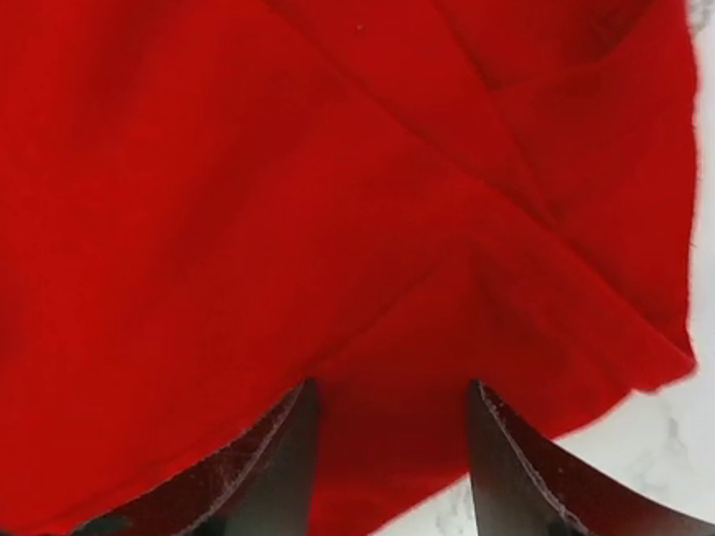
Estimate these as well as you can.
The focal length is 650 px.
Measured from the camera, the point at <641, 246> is 14.9 centimeters away.
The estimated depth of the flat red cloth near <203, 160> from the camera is 13.4 centimeters.
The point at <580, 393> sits 15.8 centimeters from the camera.
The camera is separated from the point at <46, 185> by 12.9 centimeters.
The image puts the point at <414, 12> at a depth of 13.3 centimeters.
